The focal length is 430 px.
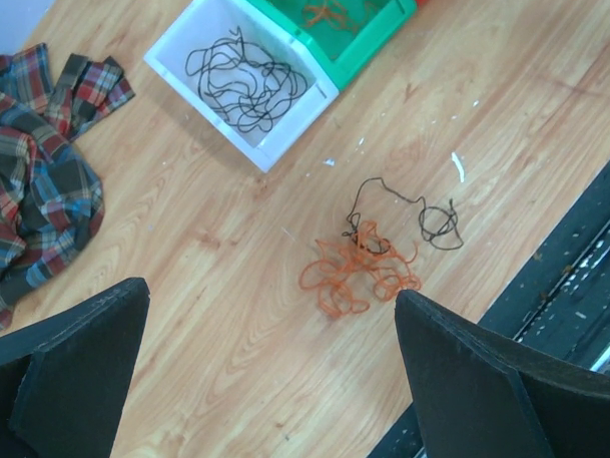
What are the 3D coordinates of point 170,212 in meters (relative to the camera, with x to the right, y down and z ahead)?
(-0.166, -0.020, 0.522)

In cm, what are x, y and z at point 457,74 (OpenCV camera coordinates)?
(16.5, -16.8, 48.7)

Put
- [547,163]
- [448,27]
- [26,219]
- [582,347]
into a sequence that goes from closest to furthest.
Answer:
[582,347] → [547,163] → [448,27] → [26,219]

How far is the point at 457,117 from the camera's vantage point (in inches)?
18.91

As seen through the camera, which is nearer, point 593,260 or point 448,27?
point 593,260

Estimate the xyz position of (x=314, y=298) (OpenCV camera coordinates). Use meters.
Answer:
(0.009, 0.076, 0.478)

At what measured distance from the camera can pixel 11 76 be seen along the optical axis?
58.1 centimetres

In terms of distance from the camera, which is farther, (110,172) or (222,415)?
(110,172)

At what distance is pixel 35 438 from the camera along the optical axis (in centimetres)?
7.6

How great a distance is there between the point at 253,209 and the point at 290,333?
147 mm

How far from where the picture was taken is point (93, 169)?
0.549 metres

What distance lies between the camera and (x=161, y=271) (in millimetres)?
513

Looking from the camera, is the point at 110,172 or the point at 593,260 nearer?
the point at 593,260

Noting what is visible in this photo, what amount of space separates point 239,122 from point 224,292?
20.1 cm

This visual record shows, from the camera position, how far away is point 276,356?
0.475 meters

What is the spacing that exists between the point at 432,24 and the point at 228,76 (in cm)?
24.1

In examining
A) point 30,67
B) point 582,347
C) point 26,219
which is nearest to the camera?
point 582,347

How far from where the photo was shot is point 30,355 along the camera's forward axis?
0.076m

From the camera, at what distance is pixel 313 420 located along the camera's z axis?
45.9cm

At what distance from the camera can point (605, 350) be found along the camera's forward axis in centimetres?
42.3

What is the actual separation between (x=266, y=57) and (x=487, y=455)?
0.506 m

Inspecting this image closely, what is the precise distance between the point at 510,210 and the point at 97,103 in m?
0.511

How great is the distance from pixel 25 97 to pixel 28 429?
0.639 meters
